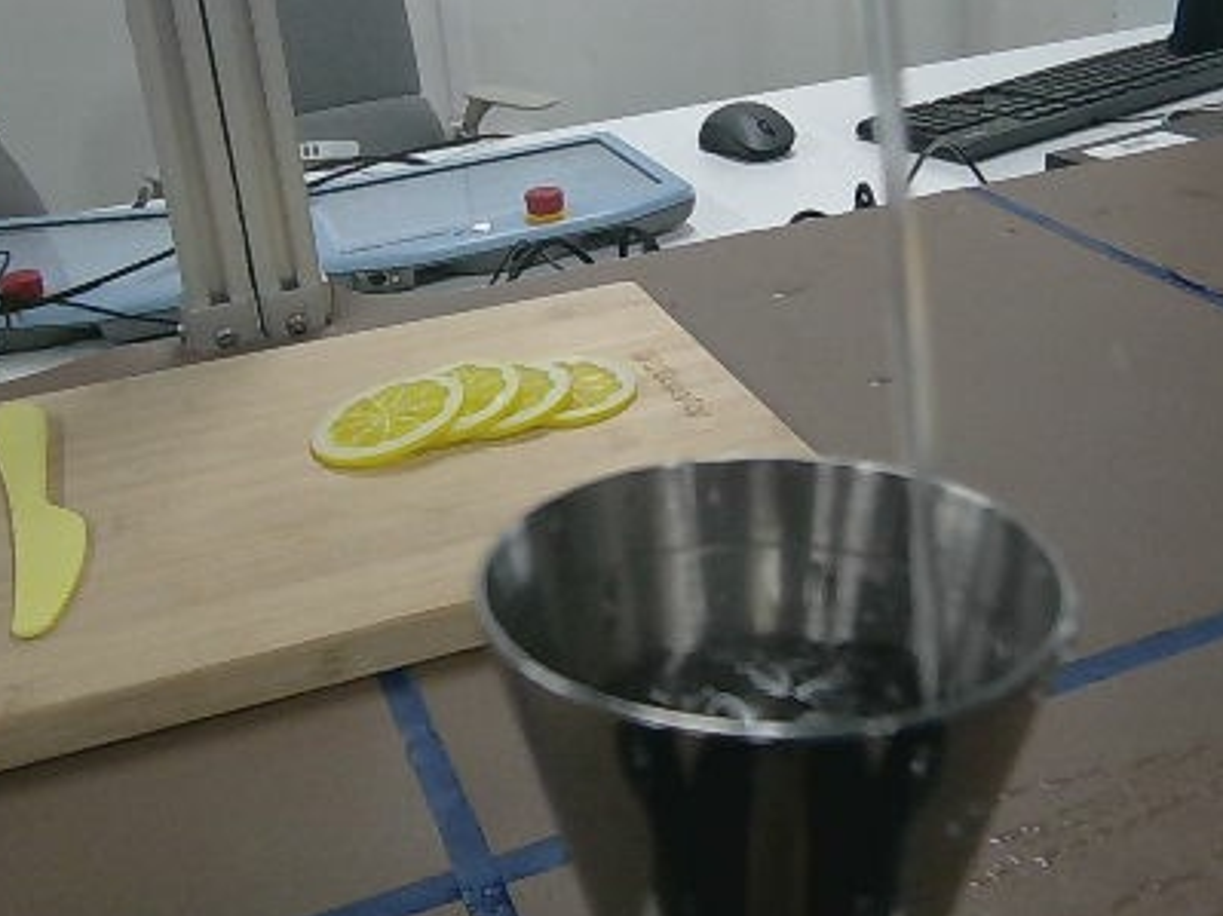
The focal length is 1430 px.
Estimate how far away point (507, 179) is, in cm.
118.0
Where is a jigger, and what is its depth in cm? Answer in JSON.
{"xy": [780, 663], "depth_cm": 13.7}
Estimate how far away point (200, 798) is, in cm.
37.7
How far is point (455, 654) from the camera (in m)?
0.43
